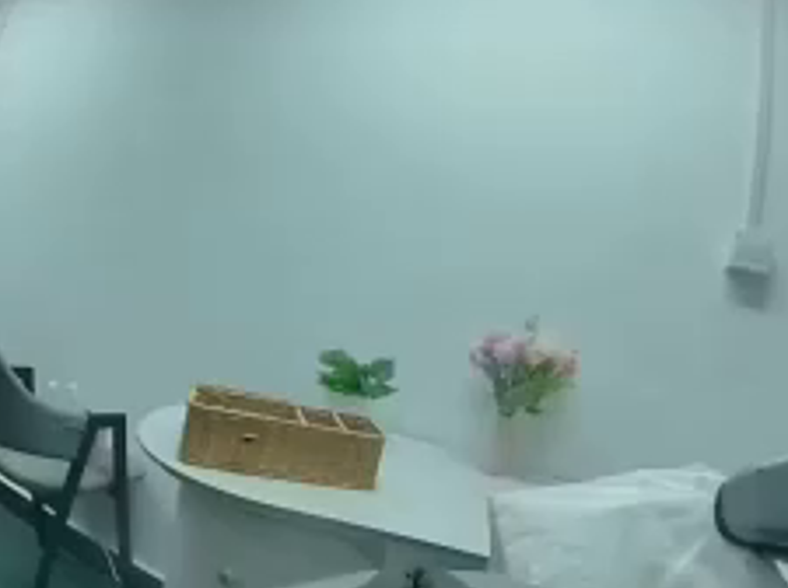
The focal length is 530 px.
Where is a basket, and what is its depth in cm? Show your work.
Position in the image: (278, 439)
Edges: (187, 423), (380, 457)
Size in pixels = sqrt((380 - 187)^2 + (457 - 423)^2) = 196 px
True size ≈ 30.7 cm
Depth = focal length * true size / size in pixels = 530 * 30.7 / 196 = 83.0 cm
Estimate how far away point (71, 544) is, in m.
1.600
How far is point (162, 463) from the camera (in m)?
0.728
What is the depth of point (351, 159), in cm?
142.0
